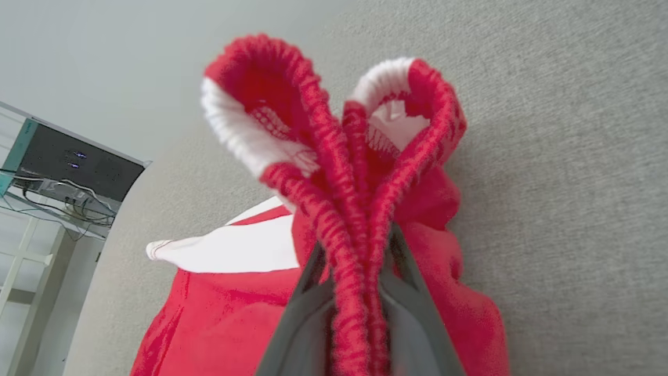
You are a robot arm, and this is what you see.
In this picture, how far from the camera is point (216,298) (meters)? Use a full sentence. The camera is separated from point (216,298) by 0.253 m.
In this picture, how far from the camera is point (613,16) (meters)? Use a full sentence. The camera is separated from point (613,16) by 0.149 m.
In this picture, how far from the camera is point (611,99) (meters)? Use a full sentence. The camera is separated from point (611,99) by 0.136 m.
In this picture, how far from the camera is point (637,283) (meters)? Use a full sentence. The camera is separated from point (637,283) by 0.109 m.
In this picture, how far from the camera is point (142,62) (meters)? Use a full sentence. The camera is separated from point (142,62) by 0.769 m.
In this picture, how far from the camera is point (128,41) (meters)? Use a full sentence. The camera is separated from point (128,41) by 0.729 m.
